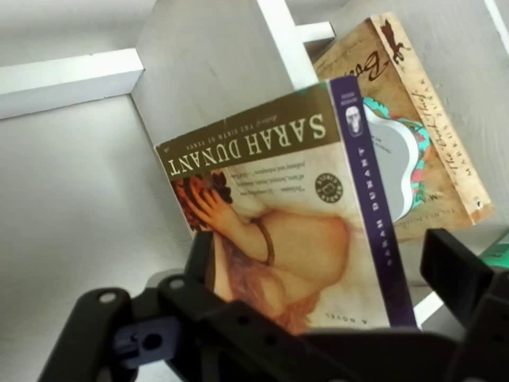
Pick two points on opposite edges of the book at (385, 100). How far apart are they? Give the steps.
Real size ≈ 19.7 cm
Endpoints: (351, 30), (449, 229)
Apparent size = √((449 - 351)² + (229 - 30)²) = 222 px
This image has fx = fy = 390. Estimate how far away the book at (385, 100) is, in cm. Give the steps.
Distance from the camera = focal length × real size / apparent size = 390 × 19.7 / 222 = 34.6 cm
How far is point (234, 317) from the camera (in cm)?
9.2
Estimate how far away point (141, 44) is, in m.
0.31
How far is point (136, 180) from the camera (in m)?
0.35
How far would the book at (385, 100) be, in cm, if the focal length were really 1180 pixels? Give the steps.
Distance from the camera = focal length × real size / apparent size = 1180 × 19.7 / 222 = 104.7 cm
